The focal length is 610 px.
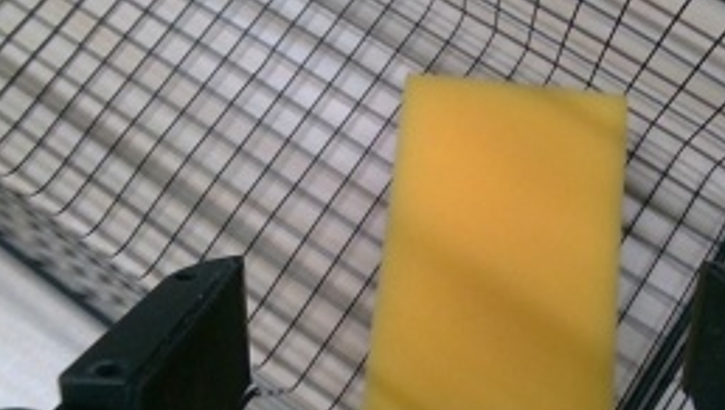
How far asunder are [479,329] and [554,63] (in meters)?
0.10

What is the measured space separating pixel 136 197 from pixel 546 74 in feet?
0.51

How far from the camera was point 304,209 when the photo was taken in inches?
8.56

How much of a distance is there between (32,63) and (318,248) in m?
0.13

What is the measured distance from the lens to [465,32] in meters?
0.23

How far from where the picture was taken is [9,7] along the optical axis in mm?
254

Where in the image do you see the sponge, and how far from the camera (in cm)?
[501,259], 17.4 cm

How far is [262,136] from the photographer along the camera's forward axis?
8.93 inches

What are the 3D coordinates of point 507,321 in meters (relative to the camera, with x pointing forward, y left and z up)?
(0.168, -0.041, -0.033)

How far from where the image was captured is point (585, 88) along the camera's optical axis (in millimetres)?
216

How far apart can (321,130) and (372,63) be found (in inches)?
1.26

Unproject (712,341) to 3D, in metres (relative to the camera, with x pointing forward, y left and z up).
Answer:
(0.086, -0.052, -0.020)

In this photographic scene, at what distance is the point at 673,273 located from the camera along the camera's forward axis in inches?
7.83

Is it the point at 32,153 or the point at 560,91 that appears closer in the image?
the point at 560,91

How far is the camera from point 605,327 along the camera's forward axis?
165 mm

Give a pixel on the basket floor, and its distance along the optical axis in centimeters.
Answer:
(161, 91), 23.6 centimeters

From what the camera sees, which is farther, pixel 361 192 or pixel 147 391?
pixel 361 192

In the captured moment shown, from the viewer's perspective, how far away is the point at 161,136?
0.757 feet

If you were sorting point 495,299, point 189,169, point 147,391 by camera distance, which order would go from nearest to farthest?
point 147,391, point 495,299, point 189,169
